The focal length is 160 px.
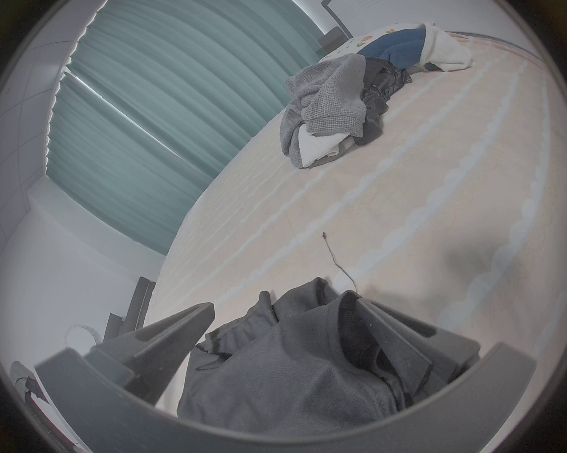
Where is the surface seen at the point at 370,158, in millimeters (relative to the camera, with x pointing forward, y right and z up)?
(182, 116, 90)

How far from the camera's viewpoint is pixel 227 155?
1.36 m

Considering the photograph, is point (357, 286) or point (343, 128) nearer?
point (357, 286)

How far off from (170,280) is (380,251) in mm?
757

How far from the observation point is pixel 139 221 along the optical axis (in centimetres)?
162.0

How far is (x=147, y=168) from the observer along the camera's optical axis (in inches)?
48.96

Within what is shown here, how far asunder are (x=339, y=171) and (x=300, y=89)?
17.0cm

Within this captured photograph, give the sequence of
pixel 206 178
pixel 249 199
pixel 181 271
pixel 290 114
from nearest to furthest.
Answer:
pixel 290 114 → pixel 249 199 → pixel 181 271 → pixel 206 178

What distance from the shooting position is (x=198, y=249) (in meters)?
0.48

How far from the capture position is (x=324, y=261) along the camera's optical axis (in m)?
0.16

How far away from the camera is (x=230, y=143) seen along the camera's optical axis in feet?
4.23

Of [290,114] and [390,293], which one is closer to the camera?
[390,293]

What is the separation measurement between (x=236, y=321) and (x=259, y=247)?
116 millimetres

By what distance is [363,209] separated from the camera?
15.6 cm

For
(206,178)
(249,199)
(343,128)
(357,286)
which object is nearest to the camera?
(357,286)

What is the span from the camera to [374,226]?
0.452 feet

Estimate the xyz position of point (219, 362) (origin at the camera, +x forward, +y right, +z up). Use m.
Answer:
(0.147, -0.080, -0.170)

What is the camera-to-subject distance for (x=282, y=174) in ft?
1.08

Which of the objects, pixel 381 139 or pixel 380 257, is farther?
pixel 381 139

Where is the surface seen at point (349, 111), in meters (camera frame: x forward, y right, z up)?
(0.167, 0.087, 0.150)

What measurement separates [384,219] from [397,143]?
116mm

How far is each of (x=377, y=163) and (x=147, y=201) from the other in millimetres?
2198

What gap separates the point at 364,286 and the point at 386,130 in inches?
8.69
